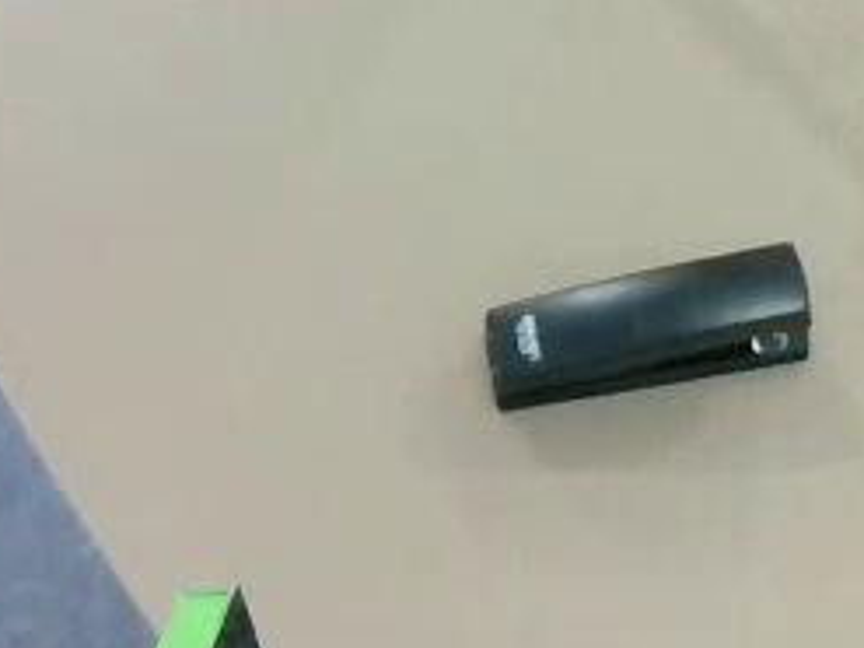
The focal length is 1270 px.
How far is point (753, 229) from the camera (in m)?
0.494
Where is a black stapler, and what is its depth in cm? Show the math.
Pixel: (704, 316)
Edges: (492, 361), (807, 298)
Apparent size = sqrt((807 - 492)**2 + (361 - 298)**2) = 321 px
True size ~ 11.2 cm
Depth = focal length * true size / apparent size = 1270 * 11.2 / 321 = 44.3 cm
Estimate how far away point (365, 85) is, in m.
0.522
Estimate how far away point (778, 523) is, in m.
0.452
